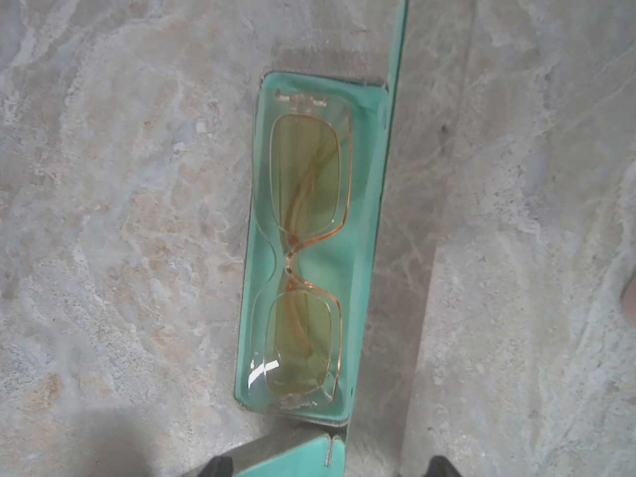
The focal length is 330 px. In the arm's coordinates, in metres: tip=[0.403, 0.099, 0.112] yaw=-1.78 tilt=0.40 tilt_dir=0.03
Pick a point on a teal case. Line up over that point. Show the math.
Teal case: pixel (339, 258)
Going straight down, the gripper lands at: (334, 443)
Offset right in the picture ≈ -0.002 m
Offset up in the picture ≈ 0.054 m
Picture right, in the arm's axes = (cos(yaw), sin(yaw)) = (cos(-1.78), sin(-1.78)) = (-0.208, -0.978)
Picture up, in the arm's axes = (-sin(yaw), cos(yaw)) = (0.978, -0.208)
Move = offset right × picture right + offset up × picture up = -0.002 × (-0.208, -0.978) + 0.054 × (0.978, -0.208) = (0.053, -0.009) m
Target = tip + move = (0.403, 0.099) + (0.053, -0.009) = (0.456, 0.090) m
Length of the move = √(0.053² + (-0.009)²) = 0.054 m
Already lined up (within 0.02 m)? 0.054 ≥ 0.02, so no
